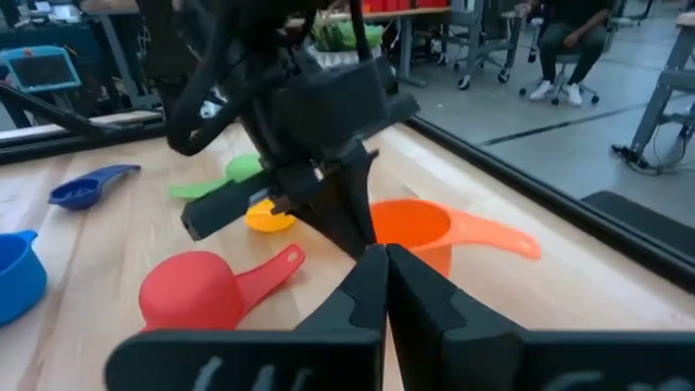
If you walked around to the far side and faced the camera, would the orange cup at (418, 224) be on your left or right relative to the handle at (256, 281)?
Left

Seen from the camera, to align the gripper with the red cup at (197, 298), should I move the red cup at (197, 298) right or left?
Right

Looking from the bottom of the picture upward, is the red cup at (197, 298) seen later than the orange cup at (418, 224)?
No

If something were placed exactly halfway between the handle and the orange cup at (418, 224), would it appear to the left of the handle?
No

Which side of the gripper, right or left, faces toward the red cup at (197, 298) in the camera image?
Left

